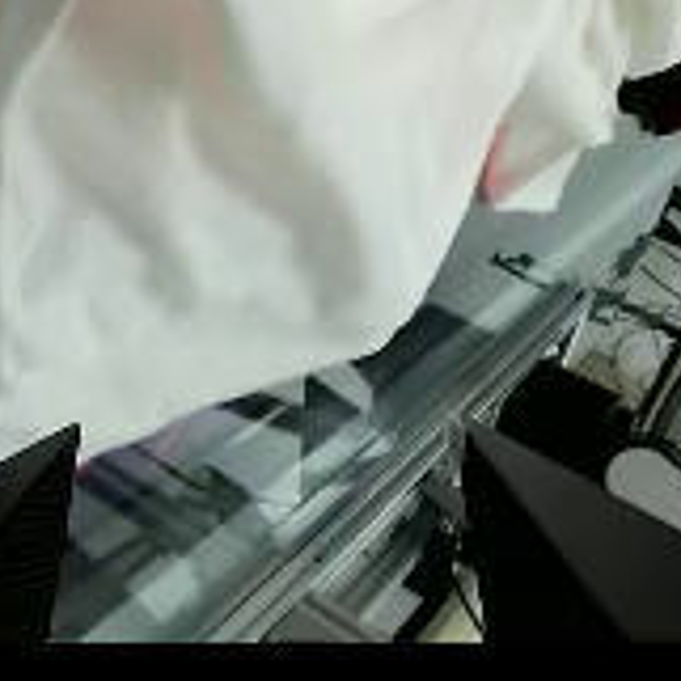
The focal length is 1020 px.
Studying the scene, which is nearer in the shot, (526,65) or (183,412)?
(183,412)

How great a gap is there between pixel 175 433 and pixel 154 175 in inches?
4.95

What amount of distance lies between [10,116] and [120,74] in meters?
0.037

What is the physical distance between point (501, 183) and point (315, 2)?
0.912 ft

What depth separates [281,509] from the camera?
0.527m

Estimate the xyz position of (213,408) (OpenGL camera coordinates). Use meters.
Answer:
(-0.050, -0.027, -0.399)

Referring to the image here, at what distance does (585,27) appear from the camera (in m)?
0.569

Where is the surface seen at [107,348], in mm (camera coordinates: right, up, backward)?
(-72, -3, -312)

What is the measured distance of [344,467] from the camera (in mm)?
592

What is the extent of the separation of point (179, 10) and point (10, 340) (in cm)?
9.9

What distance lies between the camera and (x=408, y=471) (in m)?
0.684

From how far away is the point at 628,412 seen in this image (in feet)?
2.692

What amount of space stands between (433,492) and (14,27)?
0.524 metres

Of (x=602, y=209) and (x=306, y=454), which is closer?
(x=306, y=454)

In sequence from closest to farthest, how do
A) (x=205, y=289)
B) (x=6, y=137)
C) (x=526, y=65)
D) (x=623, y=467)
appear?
(x=6, y=137) < (x=205, y=289) < (x=526, y=65) < (x=623, y=467)

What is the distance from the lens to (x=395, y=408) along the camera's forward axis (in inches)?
24.86

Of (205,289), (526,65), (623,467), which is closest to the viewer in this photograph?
(205,289)

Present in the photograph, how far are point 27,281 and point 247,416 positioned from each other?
179 millimetres

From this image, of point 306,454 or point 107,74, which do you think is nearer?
point 107,74

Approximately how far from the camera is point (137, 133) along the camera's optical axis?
10.75 inches

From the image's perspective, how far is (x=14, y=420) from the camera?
285 mm

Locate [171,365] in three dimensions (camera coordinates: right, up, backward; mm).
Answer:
(-58, -9, -345)

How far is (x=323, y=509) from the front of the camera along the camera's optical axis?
1.945 ft
